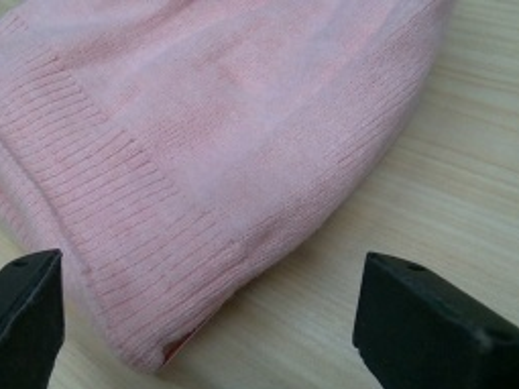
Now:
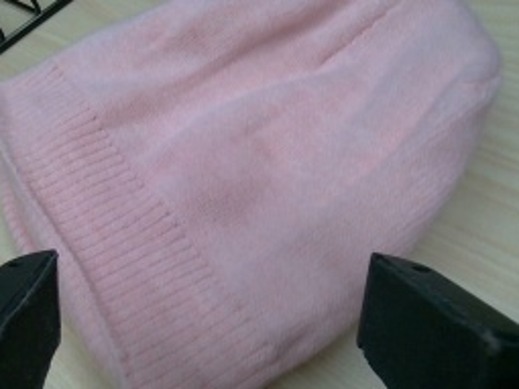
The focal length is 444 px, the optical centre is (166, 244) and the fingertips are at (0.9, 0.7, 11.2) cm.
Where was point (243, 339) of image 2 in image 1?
[209, 240]
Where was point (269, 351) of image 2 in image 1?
[237, 249]
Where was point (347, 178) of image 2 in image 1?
[311, 88]
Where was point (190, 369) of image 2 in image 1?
[155, 276]
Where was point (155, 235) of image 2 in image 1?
[120, 161]
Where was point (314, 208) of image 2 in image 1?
[279, 118]
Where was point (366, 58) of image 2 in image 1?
out of view
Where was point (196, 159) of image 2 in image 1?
[160, 89]
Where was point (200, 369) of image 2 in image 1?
[166, 274]
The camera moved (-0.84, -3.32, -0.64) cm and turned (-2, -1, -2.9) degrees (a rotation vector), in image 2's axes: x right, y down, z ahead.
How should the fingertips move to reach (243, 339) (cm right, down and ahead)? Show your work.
Same point in image 1: (209, 240)
Lens distortion: small
Corrected for the turn = (209, 240) rotated by (2, 1, 2.9) degrees = (217, 227)
Shift in y = 227 - 339 = -112 px
Pixels from centre = 227 - 244 = -17 px
Depth = (focal length · move down - pixels from centre · move ahead) / shift = (444 · (-3.32) - (-17) · (-0.64)) / (-112) = (-1474.08 - 10.88) / (-112) = -1484.96 / (-112) = 13.3 cm
Right of the camera = (x - centre x) · depth / focal length = (243 - 166) · 13.3 / 444 = 2.3 cm
Down from the camera = (y - centre y) · depth / focal length = (339 - 244) · 13.3 / 444 = 2.8 cm
From the fingertips = (right, down, depth) - fingertips = (2.3, 2.8, 13.3) - (0.9, 0.7, 11.2) = (1.4, 2.1, 2.1) cm
Between the fingers? no
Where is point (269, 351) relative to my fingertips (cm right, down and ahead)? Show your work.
Same point in image 1: (237, 249)
Lens distortion: small
Corrected for the turn = (237, 249) rotated by (2, 1, 2.9) degrees = (245, 237)
Shift in y = 237 - 351 = -114 px
Pixels from centre = 237 - 244 = -7 px
Depth = (focal length · move down - pixels from centre · move ahead) / shift = (444 · (-3.32) - (-7) · (-0.64)) / (-114) = (-1474.08 - 4.48) / (-114) = -1478.56 / (-114) = 13.0 cm
Right of the camera = (x - centre x) · depth / focal length = (269 - 166) · 13.0 / 444 = 3.0 cm
Down from the camera = (y - centre y) · depth / focal length = (351 - 244) · 13.0 / 444 = 3.1 cm
From the fingertips = (right, down, depth) - fingertips = (3.0, 3.1, 13.0) - (0.9, 0.7, 11.2) = (2.1, 2.4, 1.8) cm
Between the fingers? no
